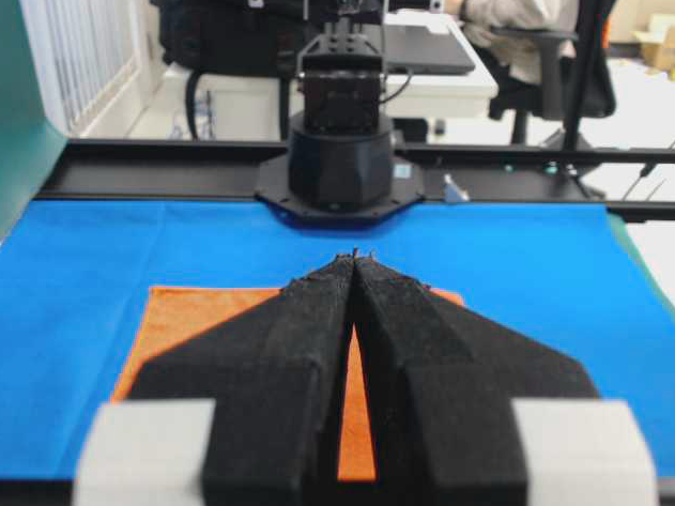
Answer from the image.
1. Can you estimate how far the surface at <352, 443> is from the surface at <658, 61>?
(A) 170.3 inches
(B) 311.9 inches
A
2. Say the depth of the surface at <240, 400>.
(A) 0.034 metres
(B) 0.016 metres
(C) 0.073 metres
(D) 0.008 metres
C
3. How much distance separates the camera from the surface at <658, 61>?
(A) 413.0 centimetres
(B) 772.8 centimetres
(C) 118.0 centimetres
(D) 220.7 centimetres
A
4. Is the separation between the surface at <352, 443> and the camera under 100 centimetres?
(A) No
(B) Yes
B
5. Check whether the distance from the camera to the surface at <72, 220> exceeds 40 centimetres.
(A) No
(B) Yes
B
